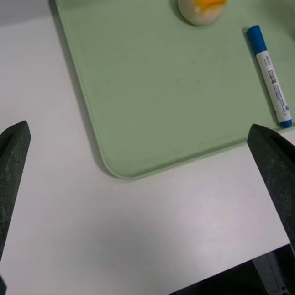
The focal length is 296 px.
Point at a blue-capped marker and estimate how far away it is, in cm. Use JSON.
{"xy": [269, 74], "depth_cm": 39.6}
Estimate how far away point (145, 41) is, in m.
0.39
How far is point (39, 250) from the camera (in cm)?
32.8
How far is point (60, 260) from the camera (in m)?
0.33
